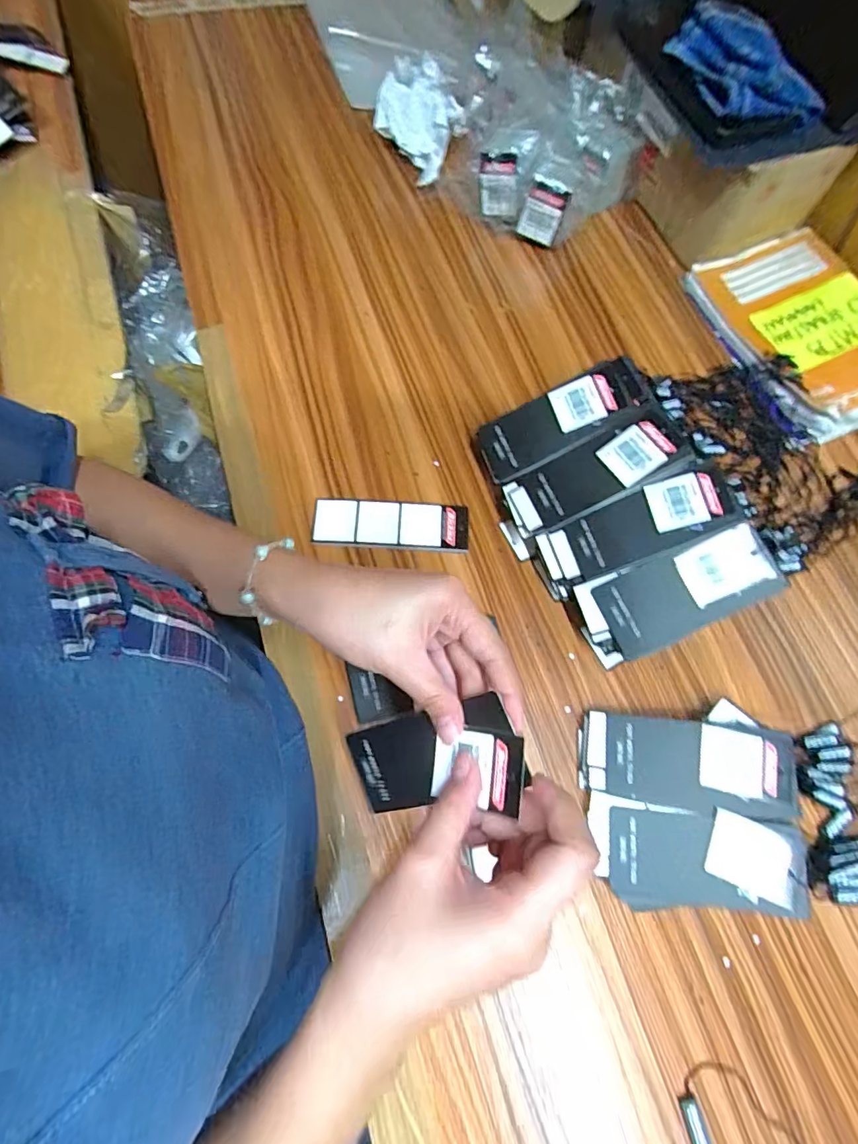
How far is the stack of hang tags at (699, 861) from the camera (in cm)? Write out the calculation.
Edges: (595, 845), (807, 876)
Physical size ≈ 13.2 cm
Size in the image = √((807 - 595)² + (876 - 845)²) = 214 px
Focal length ≈ 500 px
Distance from the camera = focal length · physical size / size in the image = 500 · 13.2 / 214 = 30.8 cm
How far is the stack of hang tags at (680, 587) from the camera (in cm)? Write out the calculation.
Edges: (582, 633), (772, 558)
Physical size ≈ 14.0 cm
Size in the image = √((772 - 582)² + (633 - 558)²) = 204 px
Distance from the camera = focal length · physical size / size in the image = 500 · 14.0 / 204 = 34.3 cm
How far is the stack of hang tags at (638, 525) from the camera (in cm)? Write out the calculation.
Edges: (539, 573), (728, 488)
Physical size ≈ 14.7 cm
Size in the image = √((728 - 539)² + (573 - 488)²) = 207 px
Distance from the camera = focal length · physical size / size in the image = 500 · 14.7 / 207 = 35.5 cm
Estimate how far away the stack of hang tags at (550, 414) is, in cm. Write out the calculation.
Edges: (478, 464), (645, 377)
Physical size ≈ 14.4 cm
Size in the image = √((645 - 478)² + (464 - 377)²) = 188 px
Distance from the camera = focal length · physical size / size in the image = 500 · 14.4 / 188 = 38.3 cm
